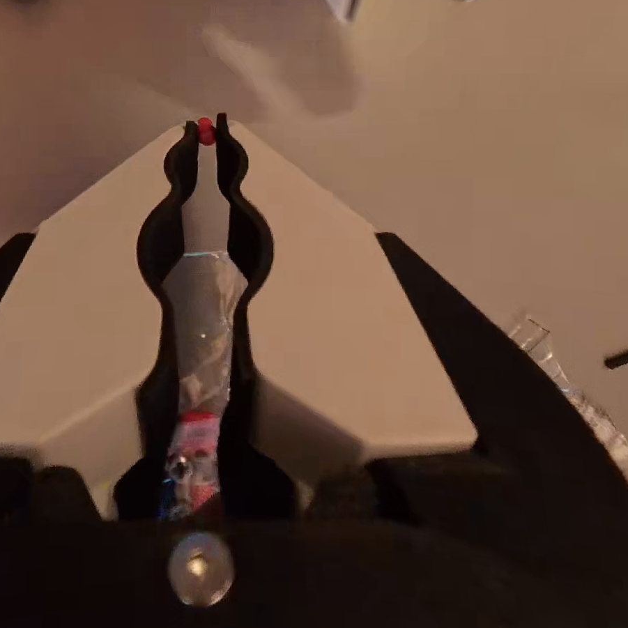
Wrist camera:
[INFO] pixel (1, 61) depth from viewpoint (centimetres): 15
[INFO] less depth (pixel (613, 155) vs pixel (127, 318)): pixel (127, 318)
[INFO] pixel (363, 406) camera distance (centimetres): 7
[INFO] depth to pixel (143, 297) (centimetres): 8
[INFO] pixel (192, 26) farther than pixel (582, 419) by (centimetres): 8
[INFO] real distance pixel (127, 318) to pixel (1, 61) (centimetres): 12
